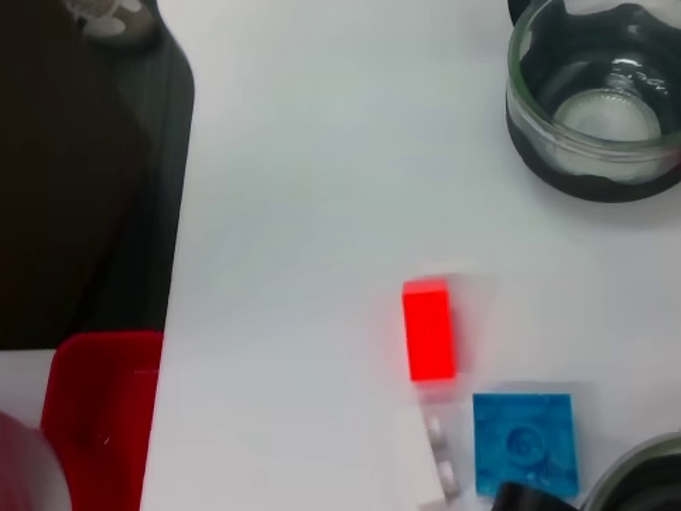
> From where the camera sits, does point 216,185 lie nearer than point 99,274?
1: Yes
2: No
1
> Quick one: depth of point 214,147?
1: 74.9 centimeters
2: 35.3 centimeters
2
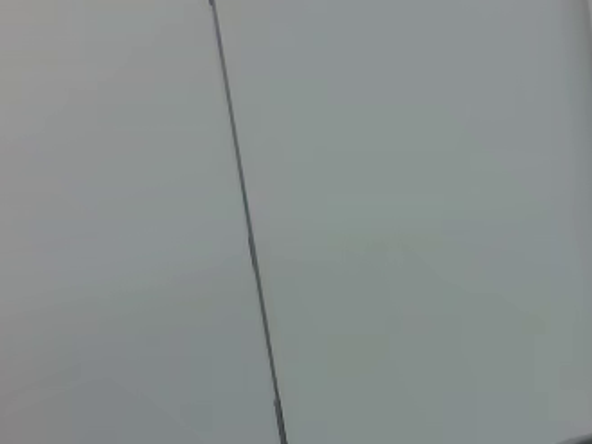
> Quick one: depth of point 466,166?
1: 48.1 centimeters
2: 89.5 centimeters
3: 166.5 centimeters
2
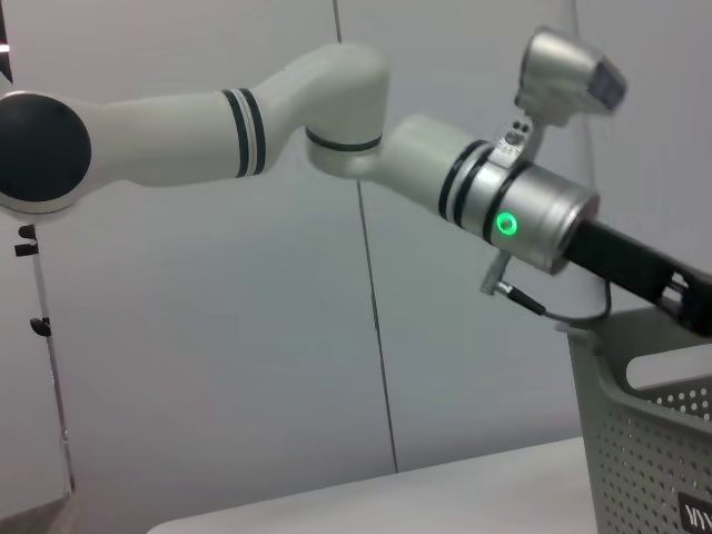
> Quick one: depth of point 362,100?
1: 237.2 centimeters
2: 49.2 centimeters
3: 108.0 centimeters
2
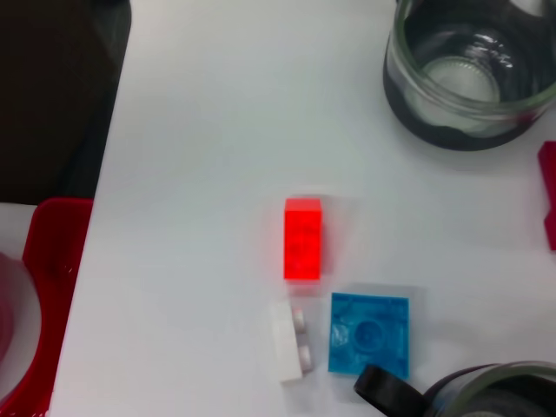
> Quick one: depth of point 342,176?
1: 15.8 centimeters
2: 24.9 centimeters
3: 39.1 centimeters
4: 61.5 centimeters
2
